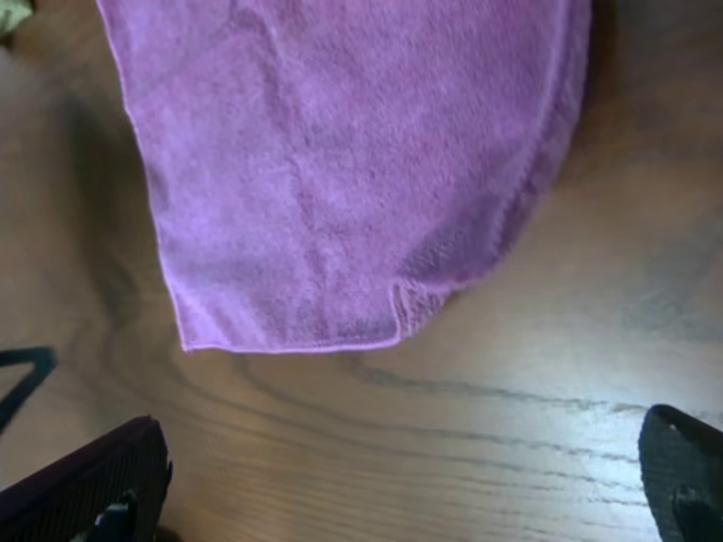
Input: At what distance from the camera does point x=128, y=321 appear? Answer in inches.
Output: 15.9
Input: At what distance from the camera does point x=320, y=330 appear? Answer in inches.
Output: 9.5
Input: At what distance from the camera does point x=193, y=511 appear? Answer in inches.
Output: 15.1
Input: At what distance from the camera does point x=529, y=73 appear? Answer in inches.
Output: 6.0
